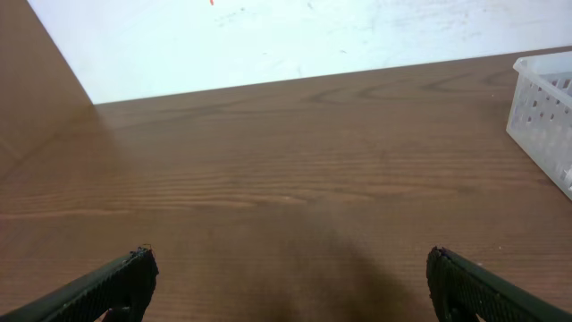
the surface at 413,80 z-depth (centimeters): 51
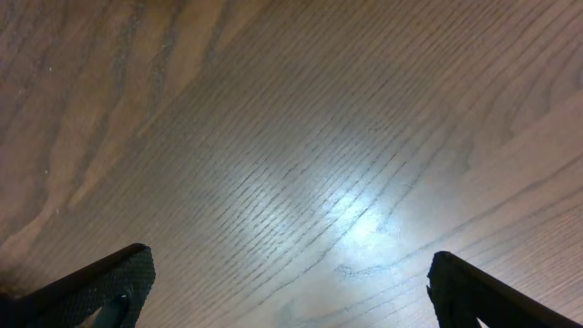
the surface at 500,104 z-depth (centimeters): 20
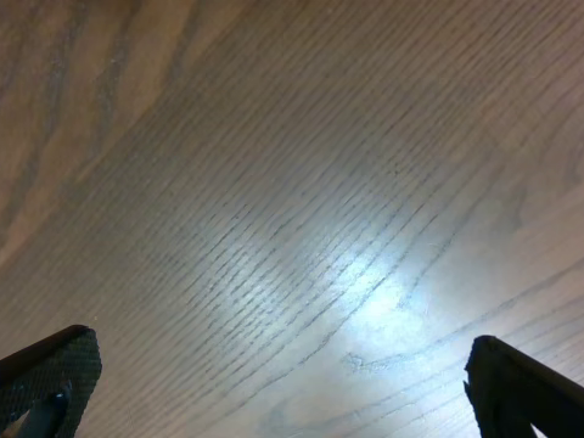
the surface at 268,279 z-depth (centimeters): 22
